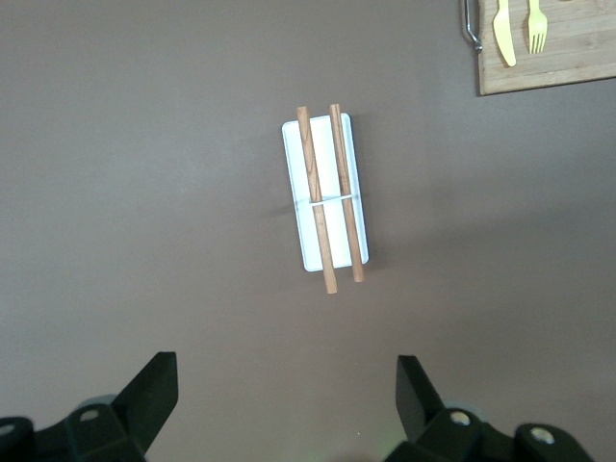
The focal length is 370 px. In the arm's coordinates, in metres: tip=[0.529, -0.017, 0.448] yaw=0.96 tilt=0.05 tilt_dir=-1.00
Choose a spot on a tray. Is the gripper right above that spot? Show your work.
Tray: at (328, 164)
Going straight down, the gripper lands at: (309, 238)
Gap right in the picture ≈ 0.032 m
Gap up in the picture ≈ 0.114 m
Picture right, in the arm's axes = (cos(yaw), sin(yaw)) = (cos(0.96), sin(0.96)) = (0.574, 0.819)
Picture up, in the arm's axes = (-sin(yaw), cos(yaw)) = (-0.819, 0.574)
Move = gap right × picture right + gap up × picture up = 0.032 × (0.574, 0.819) + 0.114 × (-0.819, 0.574) = (-0.075, 0.092) m
Goal = tip + move = (0.529, -0.017) + (-0.075, 0.092) = (0.454, 0.075) m
Distance to move = √((-0.075)² + 0.092²) = 0.119 m
Lined up (within 0.02 m)? 0.119 ≥ 0.02, so no
